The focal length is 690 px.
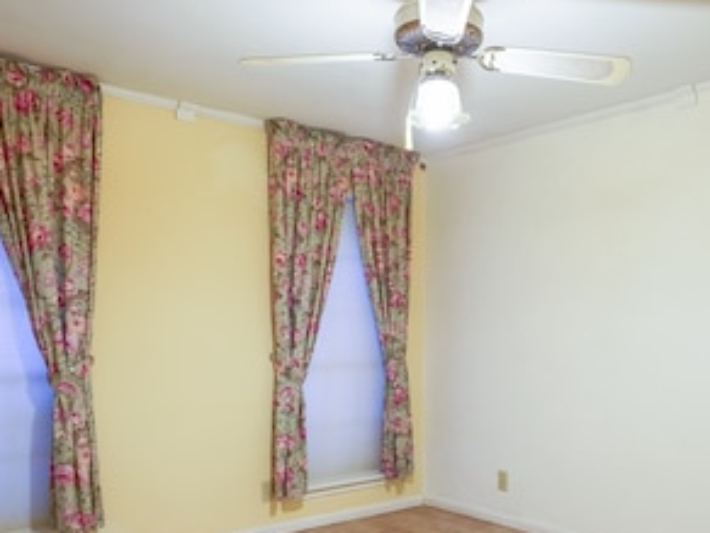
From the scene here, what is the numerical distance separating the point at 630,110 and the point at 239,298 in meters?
2.46

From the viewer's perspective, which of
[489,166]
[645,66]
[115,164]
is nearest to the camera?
[645,66]

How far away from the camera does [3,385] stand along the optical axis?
353 cm

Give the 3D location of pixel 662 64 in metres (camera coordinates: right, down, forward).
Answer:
(1.44, -0.93, 3.13)

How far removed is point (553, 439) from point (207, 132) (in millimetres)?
2685

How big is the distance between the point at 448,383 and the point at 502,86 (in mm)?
2109

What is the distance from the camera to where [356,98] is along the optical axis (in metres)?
3.83

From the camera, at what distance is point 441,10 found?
206 cm

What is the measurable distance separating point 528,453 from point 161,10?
3.06 meters

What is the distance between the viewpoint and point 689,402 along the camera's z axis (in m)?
3.30

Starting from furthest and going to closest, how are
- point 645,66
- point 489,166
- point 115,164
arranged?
1. point 489,166
2. point 115,164
3. point 645,66

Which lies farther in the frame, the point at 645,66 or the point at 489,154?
the point at 489,154

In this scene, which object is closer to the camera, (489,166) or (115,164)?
(115,164)

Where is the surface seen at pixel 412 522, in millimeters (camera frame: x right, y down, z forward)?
(392, 1678, 4398)

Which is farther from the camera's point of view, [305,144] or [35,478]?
[305,144]

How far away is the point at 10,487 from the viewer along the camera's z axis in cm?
351

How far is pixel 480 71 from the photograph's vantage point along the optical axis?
3378 millimetres

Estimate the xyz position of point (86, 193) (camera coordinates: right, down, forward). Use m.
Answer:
(-1.28, -0.34, 3.65)

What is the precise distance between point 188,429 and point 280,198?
143cm

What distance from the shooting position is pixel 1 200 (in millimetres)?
3450

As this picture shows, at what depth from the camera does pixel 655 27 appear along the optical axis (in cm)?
276

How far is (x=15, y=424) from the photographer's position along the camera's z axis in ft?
11.6

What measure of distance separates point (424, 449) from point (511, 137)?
2.24 metres
